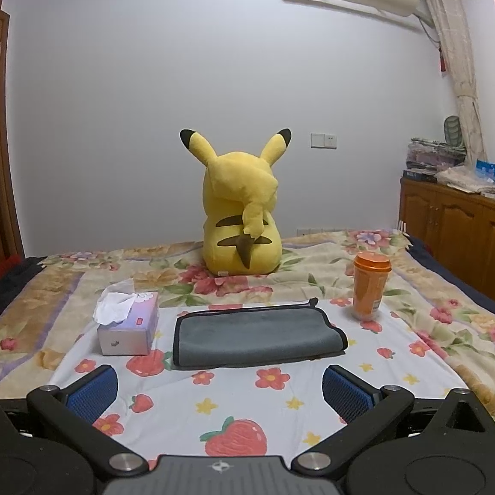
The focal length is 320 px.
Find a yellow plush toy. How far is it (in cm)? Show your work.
Position in the image: (241, 229)
Opposite edges: (235, 151), (235, 275)
Size in pixels = 275 - 151 = 124 px
Actual size: about 36.4 cm
Distance from the camera = focal length * actual size / size in pixels = 320 * 36.4 / 124 = 93.9 cm
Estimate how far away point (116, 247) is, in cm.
190.2
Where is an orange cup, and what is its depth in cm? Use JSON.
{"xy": [368, 291], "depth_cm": 60.6}
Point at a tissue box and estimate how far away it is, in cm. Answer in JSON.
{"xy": [129, 325], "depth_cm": 53.3}
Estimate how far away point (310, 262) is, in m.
1.00
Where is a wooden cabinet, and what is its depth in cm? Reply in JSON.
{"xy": [489, 246], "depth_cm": 112.6}
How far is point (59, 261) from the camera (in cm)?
100.8
